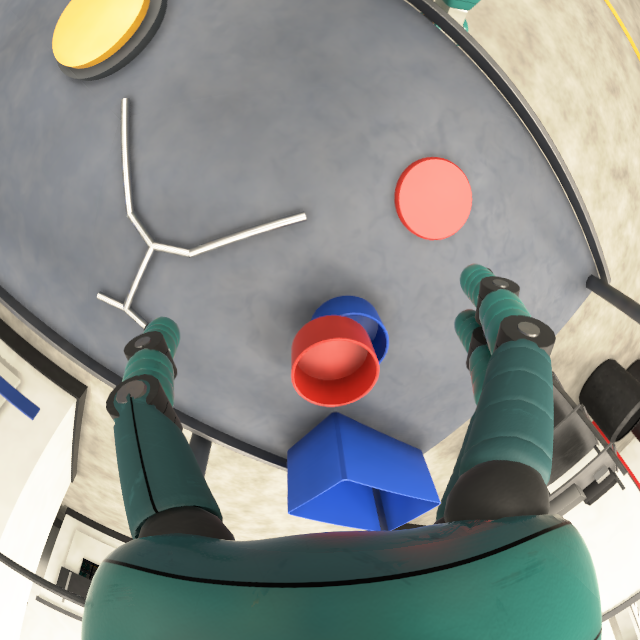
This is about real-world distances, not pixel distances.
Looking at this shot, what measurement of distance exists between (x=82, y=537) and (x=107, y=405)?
497.2cm

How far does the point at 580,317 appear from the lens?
4.854ft

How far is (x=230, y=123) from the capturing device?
0.274 meters

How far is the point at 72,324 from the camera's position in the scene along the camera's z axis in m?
0.376

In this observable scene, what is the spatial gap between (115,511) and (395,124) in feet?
13.635

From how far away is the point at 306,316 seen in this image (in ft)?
1.320

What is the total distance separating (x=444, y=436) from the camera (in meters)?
0.570

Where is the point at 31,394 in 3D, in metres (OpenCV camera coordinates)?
(-1.693, 0.437, 1.108)

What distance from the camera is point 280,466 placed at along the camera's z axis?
0.534 meters

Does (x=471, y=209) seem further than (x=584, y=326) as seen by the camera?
No

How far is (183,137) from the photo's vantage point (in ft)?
0.901

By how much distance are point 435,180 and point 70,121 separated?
0.491 m

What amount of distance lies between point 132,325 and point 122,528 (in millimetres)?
4436

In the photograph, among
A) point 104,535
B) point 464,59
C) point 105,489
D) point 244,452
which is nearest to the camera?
point 464,59

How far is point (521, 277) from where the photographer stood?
0.395 m

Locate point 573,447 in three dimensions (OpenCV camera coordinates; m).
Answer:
(1.820, 0.915, 1.433)

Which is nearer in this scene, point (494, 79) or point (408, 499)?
point (494, 79)

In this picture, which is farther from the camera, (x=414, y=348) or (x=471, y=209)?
(x=414, y=348)

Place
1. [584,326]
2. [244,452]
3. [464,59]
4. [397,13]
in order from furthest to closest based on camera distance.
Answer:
[584,326] > [244,452] > [464,59] > [397,13]

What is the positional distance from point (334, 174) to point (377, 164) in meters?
0.053

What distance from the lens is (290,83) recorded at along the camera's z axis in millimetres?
256

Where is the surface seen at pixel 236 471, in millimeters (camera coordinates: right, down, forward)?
(-608, 1103, 1906)

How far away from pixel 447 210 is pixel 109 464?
286.5 centimetres
